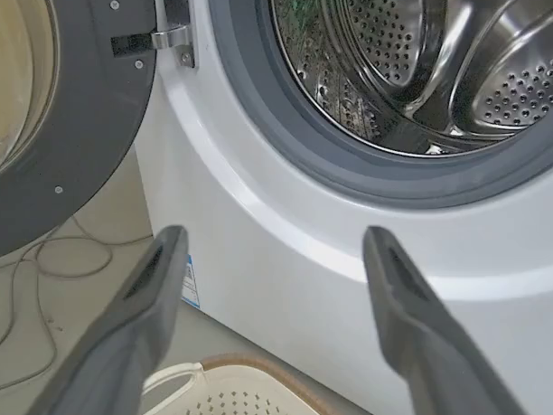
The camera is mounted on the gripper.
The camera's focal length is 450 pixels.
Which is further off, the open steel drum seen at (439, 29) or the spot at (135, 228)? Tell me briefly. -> The spot at (135, 228) is the more distant one.
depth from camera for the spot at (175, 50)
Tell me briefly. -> The camera is 45.8 cm from the spot at (175, 50).
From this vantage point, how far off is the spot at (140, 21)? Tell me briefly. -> Maybe 40.7 cm.
